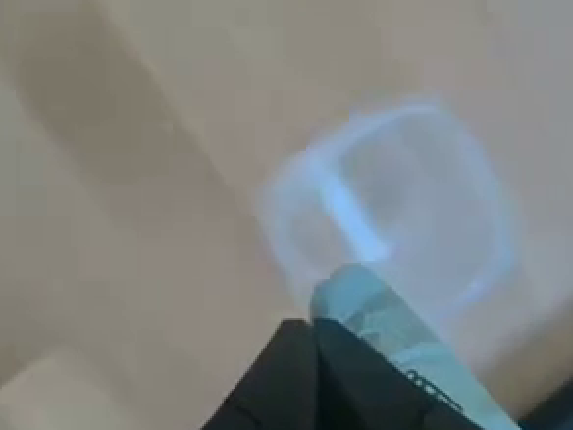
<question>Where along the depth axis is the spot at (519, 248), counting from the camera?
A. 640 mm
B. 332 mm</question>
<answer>B</answer>
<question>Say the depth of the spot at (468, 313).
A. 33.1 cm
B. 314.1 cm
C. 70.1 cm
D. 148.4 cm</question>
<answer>A</answer>
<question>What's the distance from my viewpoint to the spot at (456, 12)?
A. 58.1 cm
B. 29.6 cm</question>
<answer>B</answer>
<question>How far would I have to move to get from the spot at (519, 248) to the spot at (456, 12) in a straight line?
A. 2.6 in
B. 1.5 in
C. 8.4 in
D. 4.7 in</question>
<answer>D</answer>
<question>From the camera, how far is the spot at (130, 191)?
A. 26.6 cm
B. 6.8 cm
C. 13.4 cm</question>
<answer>A</answer>
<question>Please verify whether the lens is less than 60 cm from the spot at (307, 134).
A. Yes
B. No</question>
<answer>A</answer>
